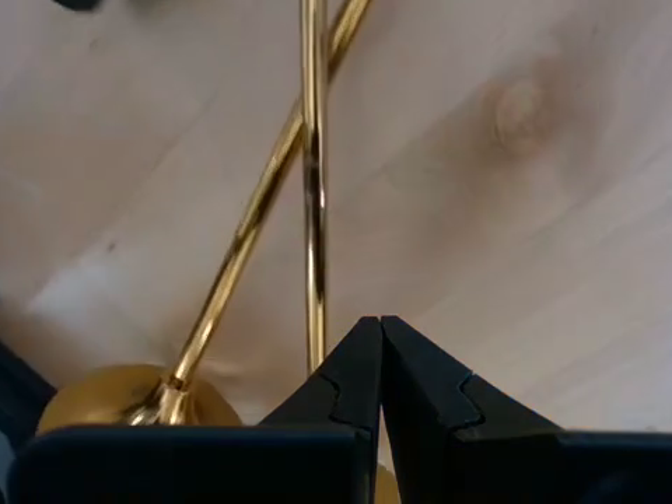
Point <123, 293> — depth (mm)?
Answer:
Around 170 mm.
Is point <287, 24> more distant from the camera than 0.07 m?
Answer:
yes
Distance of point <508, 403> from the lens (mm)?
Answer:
64 mm or so.
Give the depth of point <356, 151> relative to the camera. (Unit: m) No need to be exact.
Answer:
I'd say 0.14 m.
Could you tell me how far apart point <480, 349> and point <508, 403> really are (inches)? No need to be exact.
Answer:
The distance is about 4 in.
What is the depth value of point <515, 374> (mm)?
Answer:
It's about 160 mm away.
